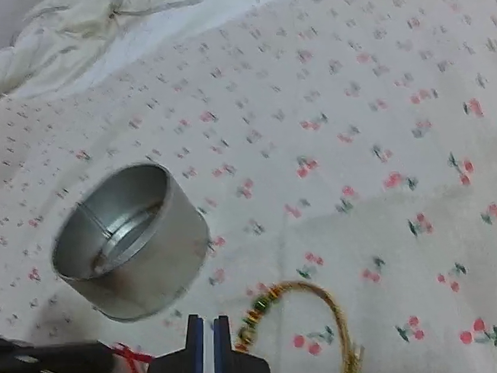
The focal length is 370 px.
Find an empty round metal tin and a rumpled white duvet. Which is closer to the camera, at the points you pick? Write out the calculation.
Empty round metal tin: pixel (160, 280), depth ≈ 22.8 cm
Rumpled white duvet: pixel (118, 7), depth ≈ 73.2 cm
Depths: 22.8 < 73.2
Answer: empty round metal tin
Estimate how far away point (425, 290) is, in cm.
14.4
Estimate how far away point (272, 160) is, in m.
0.248
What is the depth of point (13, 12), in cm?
85.3
